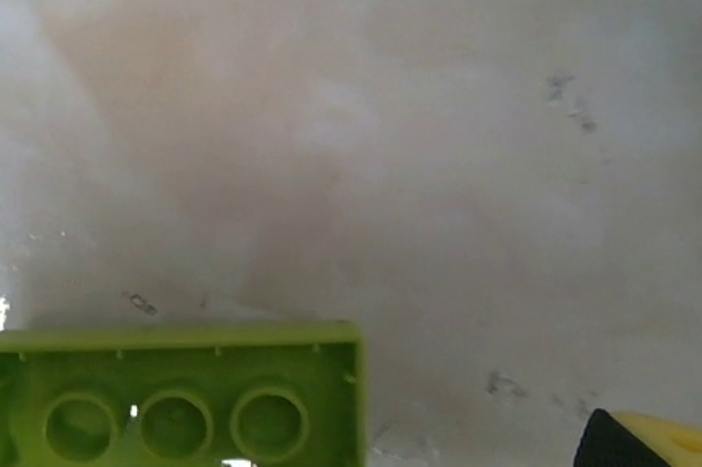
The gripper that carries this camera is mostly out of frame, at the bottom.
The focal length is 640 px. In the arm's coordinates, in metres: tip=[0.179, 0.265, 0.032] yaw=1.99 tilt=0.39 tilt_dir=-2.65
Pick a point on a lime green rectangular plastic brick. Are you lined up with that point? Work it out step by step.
Lime green rectangular plastic brick: at (173, 423)
Going straight down, the gripper lands at: (273, 409)
Error right in the image ≈ -0.017 m
Error up in the image ≈ -0.003 m
Image right, in the arm's axes = (cos(yaw), sin(yaw)) = (cos(1.99), sin(1.99)) = (-0.407, 0.913)
Image up, in the arm's axes = (-sin(yaw), cos(yaw)) = (-0.913, -0.407)
Move = error right × image right + error up × image up = -0.017 × (-0.407, 0.913) + (-0.003) × (-0.913, -0.407) = (0.010, -0.014) m
Goal = tip + move = (0.179, 0.265) + (0.010, -0.014) = (0.189, 0.251) m
Length of the move = √(0.010² + (-0.014)²) = 0.017 m
Lined up (within 0.02 m)? 0.017 < 0.02, so yes
